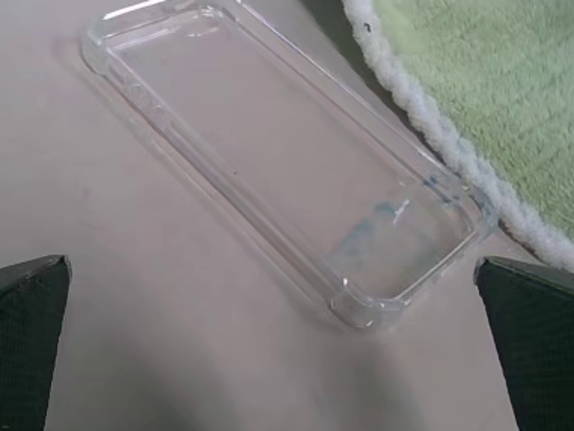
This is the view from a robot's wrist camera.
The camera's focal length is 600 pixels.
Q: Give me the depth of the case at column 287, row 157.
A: About 16.7cm
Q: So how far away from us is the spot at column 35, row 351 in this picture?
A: About 8.0cm
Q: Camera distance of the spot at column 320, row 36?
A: About 20.5cm
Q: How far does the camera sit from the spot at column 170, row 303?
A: About 12.5cm
